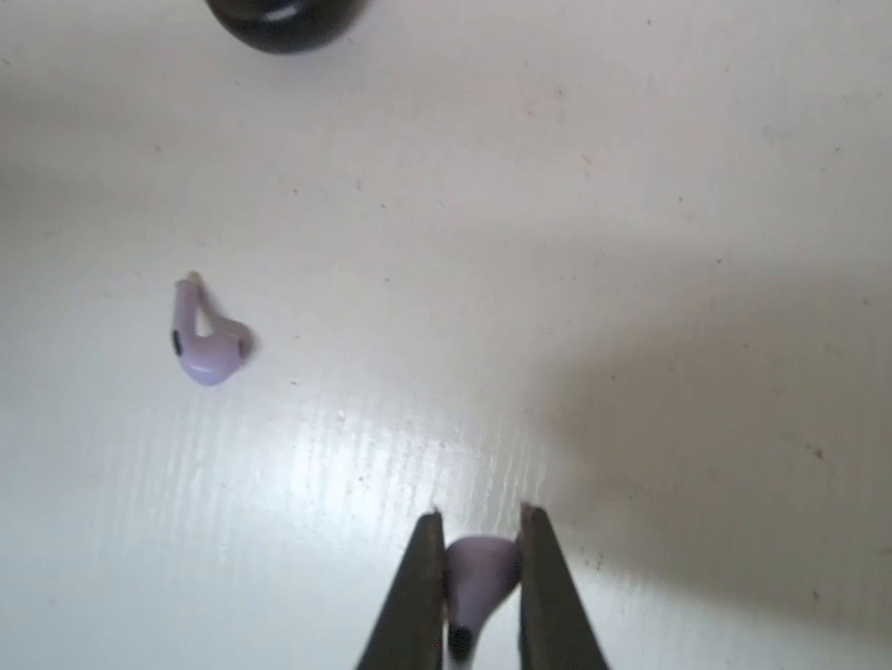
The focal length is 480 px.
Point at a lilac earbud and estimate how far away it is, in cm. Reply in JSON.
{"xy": [208, 353], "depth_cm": 14.0}
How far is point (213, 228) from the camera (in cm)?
15.3
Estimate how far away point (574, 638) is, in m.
0.064
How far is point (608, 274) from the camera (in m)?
0.133
